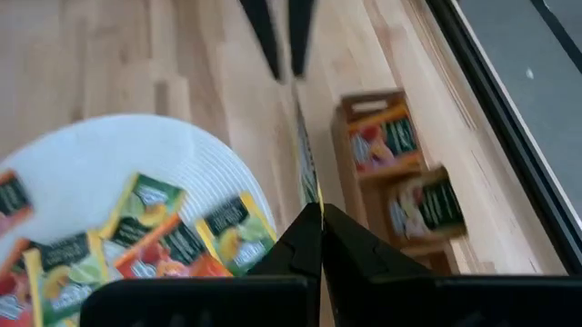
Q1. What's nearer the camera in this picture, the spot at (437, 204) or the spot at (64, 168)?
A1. the spot at (437, 204)

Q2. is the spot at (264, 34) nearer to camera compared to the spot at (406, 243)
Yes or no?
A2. yes

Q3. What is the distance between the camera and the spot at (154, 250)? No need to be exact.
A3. 300 millimetres

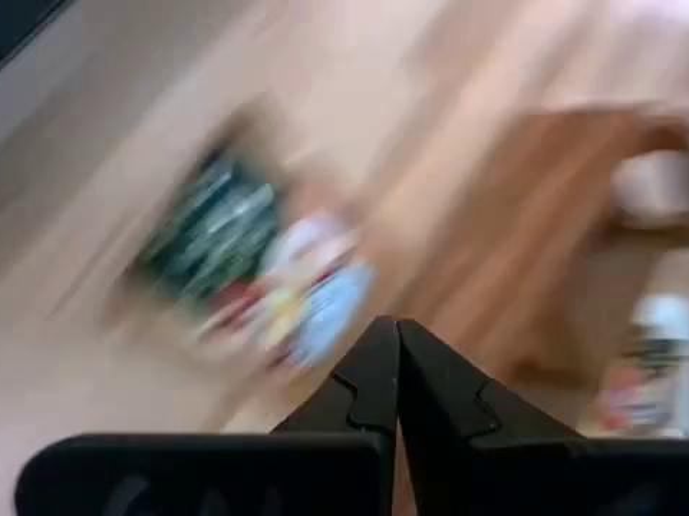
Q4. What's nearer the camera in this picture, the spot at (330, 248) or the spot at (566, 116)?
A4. the spot at (330, 248)

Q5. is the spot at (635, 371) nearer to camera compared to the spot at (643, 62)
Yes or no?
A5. no

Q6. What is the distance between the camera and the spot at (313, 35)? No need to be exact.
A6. 134 millimetres

